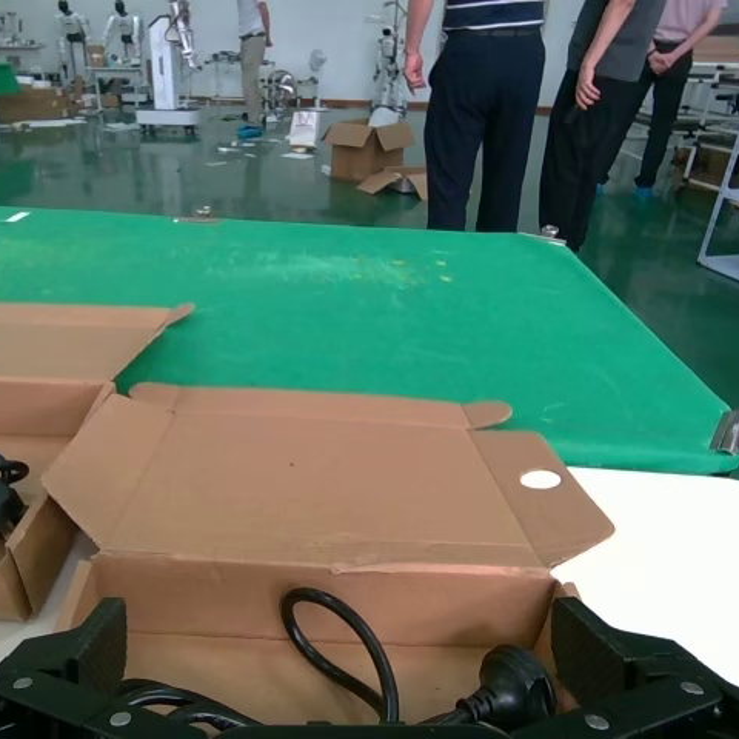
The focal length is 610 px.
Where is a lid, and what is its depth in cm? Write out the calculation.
Location: (188, 473)
Edge pixels: (53, 465), (584, 494)
Span in the image = √((584 - 53)² + (494 - 465)²) = 532 px
Actual span ≈ 31.6 cm
Distance = focal length × actual span / span in the image = 610 × 31.6 / 532 = 36.2 cm
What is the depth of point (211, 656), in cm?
31.5
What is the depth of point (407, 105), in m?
6.59
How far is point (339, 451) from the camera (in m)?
0.42
